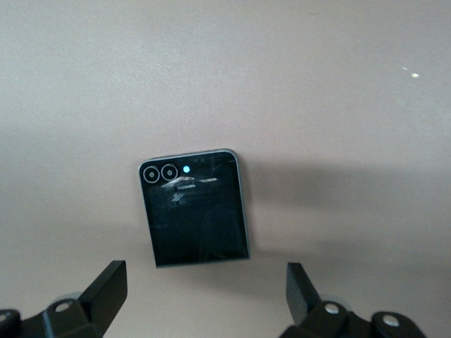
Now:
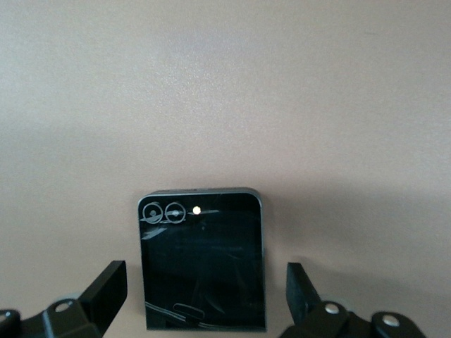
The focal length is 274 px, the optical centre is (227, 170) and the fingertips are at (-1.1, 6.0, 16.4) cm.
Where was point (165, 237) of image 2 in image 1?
[164, 193]
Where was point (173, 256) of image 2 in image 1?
[171, 208]
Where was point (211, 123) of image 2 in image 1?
[191, 98]
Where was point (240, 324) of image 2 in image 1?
[229, 256]
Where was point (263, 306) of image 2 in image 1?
[245, 240]
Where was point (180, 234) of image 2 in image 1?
[175, 189]
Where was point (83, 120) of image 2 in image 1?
[84, 104]
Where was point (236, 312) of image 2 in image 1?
[225, 248]
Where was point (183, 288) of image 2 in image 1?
[182, 233]
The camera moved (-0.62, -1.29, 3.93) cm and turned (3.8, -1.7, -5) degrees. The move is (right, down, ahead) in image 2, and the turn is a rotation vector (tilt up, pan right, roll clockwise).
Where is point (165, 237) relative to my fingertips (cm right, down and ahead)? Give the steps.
Same point in image 1: (164, 193)
Lens distortion: small
Without the rotation = (164, 193) rotated by (-3.8, 1.7, 5) degrees = (170, 206)
Shift in y = 206 - 237 = -31 px
Pixels from centre = 206 - 170 = 36 px
Depth = (focal length * move down - pixels from centre * move ahead) / shift = (274 * (-1.29) - 36 * 3.93) / (-31) = (-353.46 - 141.48) / (-31) = -494.94 / (-31) = 16.0 cm
Right of the camera = (x - centre x) * depth / focal length = (165 - 227) * 16.0 / 274 = -3.6 cm
Down from the camera = (y - centre y) * depth / focal length = (237 - 170) * 16.0 / 274 = 3.9 cm
From the fingertips = (right, down, depth) - fingertips = (-3.6, 3.9, 16.0) - (-1.1, 6.0, 16.4) = (-2.5, -2.1, -0.4) cm
Is that point where the fingertips would close? no
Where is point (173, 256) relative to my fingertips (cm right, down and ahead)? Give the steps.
Same point in image 1: (171, 208)
Lens distortion: small
Without the rotation = (171, 208) rotated by (-3.8, 1.7, 5) degrees = (175, 222)
Shift in y = 222 - 256 = -34 px
Pixels from centre = 222 - 170 = 52 px
Depth = (focal length * move down - pixels from centre * move ahead) / shift = (274 * (-1.29) - 52 * 3.93) / (-34) = (-353.46 - 204.36) / (-34) = -557.82 / (-34) = 16.4 cm
Right of the camera = (x - centre x) * depth / focal length = (173 - 227) * 16.4 / 274 = -3.2 cm
Down from the camera = (y - centre y) * depth / focal length = (256 - 170) * 16.4 / 274 = 5.1 cm
From the fingertips = (right, down, depth) - fingertips = (-3.2, 5.1, 16.4) - (-1.1, 6.0, 16.4) = (-2.1, -0.9, 0.0) cm
Is that point where the fingertips would close? maybe
